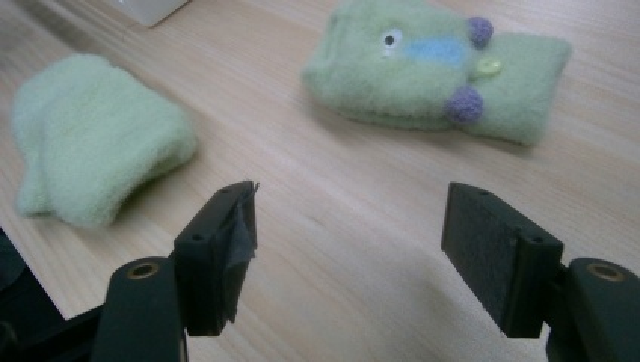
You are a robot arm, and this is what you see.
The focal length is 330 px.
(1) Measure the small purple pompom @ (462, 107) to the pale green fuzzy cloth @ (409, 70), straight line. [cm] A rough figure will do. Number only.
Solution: 3
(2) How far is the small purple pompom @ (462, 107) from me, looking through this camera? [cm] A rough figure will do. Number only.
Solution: 13
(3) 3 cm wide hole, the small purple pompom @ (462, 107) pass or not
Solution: Yep.
